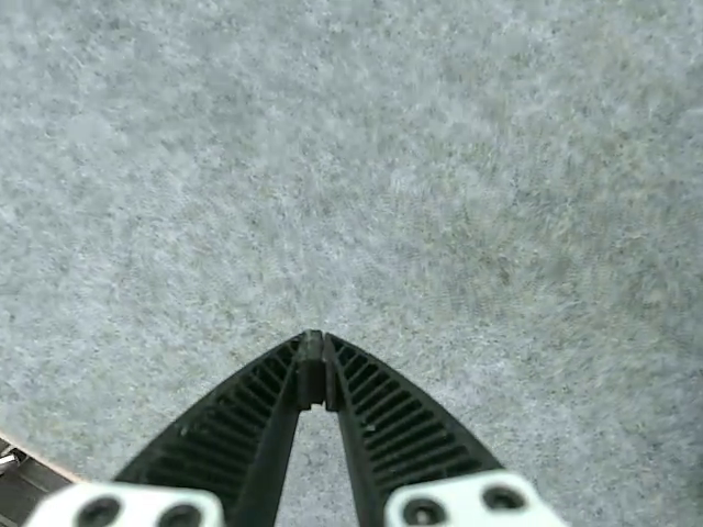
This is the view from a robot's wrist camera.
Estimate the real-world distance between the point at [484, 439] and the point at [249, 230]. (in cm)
around 12.5 cm
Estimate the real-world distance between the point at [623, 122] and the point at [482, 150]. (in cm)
around 4.6 cm
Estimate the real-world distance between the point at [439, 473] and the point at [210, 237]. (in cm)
around 12.9 cm
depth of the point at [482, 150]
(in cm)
around 17.0 cm
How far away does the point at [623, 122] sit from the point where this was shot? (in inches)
around 6.5 in
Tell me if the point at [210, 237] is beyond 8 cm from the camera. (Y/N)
Y
